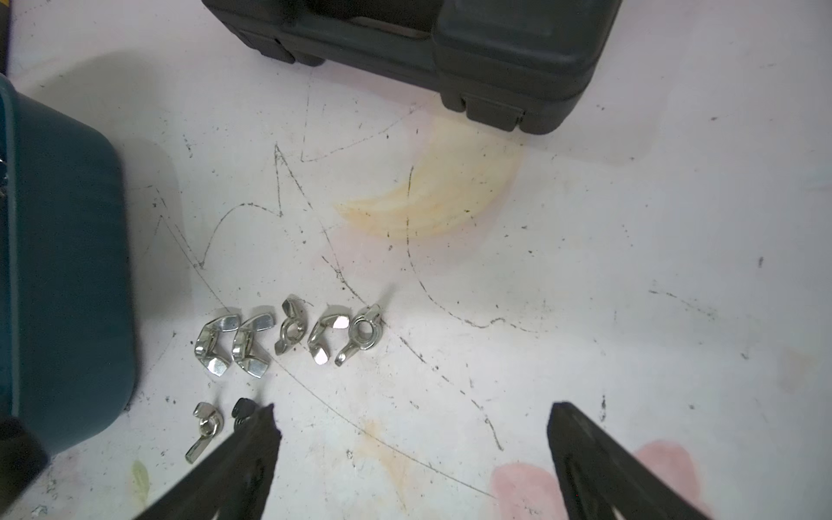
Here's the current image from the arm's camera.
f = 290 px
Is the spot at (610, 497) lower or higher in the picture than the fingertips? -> The spot at (610, 497) is lower in the picture.
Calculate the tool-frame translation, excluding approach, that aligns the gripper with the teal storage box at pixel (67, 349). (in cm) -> It's 20.5 cm left and 3.6 cm down.
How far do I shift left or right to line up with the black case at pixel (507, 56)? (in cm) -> Maybe 3.9 cm right.
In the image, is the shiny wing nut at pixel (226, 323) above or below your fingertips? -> In the image, the shiny wing nut at pixel (226, 323) is above the fingertips.
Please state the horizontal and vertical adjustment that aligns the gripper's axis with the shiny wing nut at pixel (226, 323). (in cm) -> Go 12.7 cm left and 3.9 cm down.
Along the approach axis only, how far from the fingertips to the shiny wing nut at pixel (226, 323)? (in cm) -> 9.3 cm ahead.
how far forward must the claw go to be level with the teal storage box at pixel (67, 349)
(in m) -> 0.067 m forward.
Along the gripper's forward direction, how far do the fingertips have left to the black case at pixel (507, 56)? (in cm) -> Still 8.1 cm.
